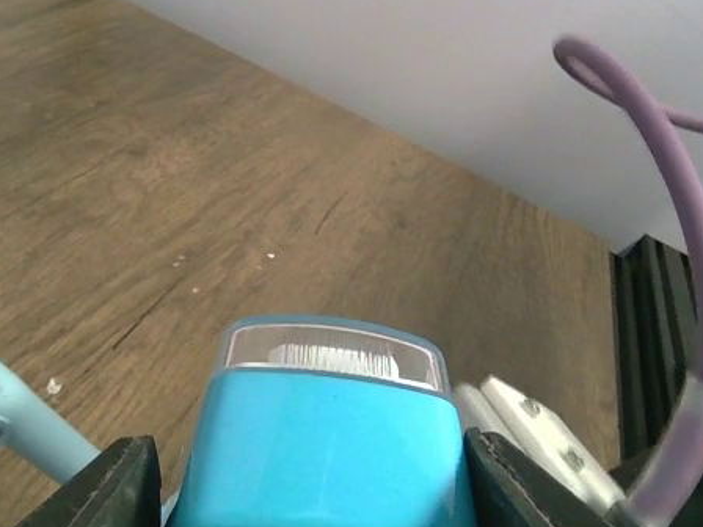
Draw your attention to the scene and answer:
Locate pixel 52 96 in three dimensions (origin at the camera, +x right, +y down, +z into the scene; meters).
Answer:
(-0.245, -0.137, 0.482)

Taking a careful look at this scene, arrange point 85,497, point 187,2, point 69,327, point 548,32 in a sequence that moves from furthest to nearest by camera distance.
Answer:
1. point 187,2
2. point 548,32
3. point 69,327
4. point 85,497

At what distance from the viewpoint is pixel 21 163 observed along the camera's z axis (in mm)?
406

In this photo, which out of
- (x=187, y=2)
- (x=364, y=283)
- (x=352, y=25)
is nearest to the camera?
(x=364, y=283)

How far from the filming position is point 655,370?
0.509 metres

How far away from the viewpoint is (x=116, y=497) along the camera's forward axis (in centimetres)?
7.6

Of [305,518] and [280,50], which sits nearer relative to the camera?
[305,518]

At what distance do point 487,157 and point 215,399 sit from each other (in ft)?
2.118

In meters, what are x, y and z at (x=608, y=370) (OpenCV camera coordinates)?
(0.193, 0.081, 0.479)

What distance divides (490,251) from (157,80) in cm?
34.5

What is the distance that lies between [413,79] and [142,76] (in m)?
0.291

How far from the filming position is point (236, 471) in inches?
3.08

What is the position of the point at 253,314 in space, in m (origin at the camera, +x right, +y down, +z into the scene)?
(-0.062, 0.032, 0.384)

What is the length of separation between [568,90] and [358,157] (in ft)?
0.757

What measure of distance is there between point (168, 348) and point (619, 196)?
0.527m

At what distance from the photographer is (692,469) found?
0.531ft

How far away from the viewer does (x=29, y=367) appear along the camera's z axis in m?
0.296

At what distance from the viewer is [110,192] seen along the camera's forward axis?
419 millimetres

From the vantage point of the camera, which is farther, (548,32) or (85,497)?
(548,32)

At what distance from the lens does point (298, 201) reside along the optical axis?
0.497 metres

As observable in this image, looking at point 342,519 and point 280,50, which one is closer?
point 342,519

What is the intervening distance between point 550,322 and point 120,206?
33.9cm

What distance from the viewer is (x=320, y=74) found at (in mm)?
708
